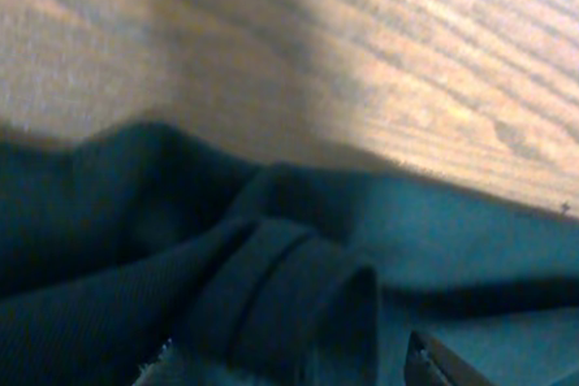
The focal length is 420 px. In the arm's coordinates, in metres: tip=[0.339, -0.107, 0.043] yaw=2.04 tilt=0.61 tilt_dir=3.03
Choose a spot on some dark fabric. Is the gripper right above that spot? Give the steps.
Dark fabric: at (53, 260)
Going straight down, the gripper lands at: (228, 311)
Error right in the image ~ -0.051 m
Error up in the image ~ 0.018 m
Image right, in the arm's axes = (cos(yaw), sin(yaw)) = (cos(2.04), sin(2.04)) = (-0.452, 0.892)
Image up, in the arm's axes = (-sin(yaw), cos(yaw)) = (-0.892, -0.452)
Move = error right * image right + error up * image up = -0.051 * (-0.452, 0.892) + 0.018 * (-0.892, -0.452) = (0.007, -0.054) m
Target = tip + move = (0.339, -0.107) + (0.007, -0.054) = (0.346, -0.161) m
Distance to move = sqrt(0.007**2 + (-0.054)**2) = 0.054 m
Lined up (within 0.02 m)? 0.054 >= 0.02, so no
